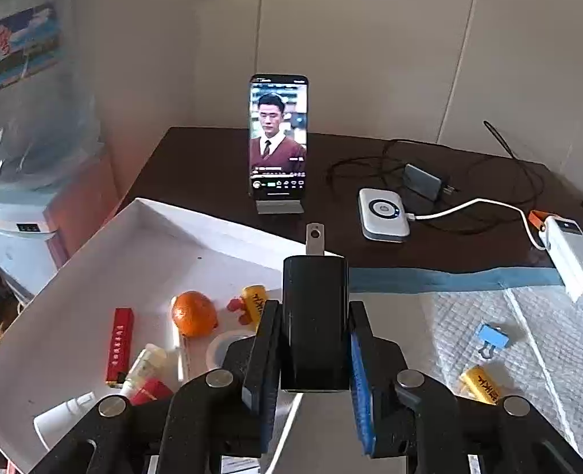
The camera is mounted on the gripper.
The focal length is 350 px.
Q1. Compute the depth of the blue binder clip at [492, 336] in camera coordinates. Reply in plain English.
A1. Measured from the camera, the blue binder clip at [492, 336] is 31.3 cm away.

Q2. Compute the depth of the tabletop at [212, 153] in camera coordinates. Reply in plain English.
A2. Seen from the camera, the tabletop at [212, 153] lies at a depth of 56.7 cm.

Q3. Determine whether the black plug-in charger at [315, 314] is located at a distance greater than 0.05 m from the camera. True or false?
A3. True

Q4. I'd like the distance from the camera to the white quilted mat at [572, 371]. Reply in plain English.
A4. The distance from the camera to the white quilted mat at [572, 371] is 27.9 cm.

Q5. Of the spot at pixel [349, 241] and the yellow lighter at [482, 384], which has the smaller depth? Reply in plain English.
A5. Measured from the camera, the closer of the spot at pixel [349, 241] and the yellow lighter at [482, 384] is the yellow lighter at [482, 384].

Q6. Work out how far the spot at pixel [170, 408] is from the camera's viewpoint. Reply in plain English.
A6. The camera is separated from the spot at pixel [170, 408] by 7.0 cm.

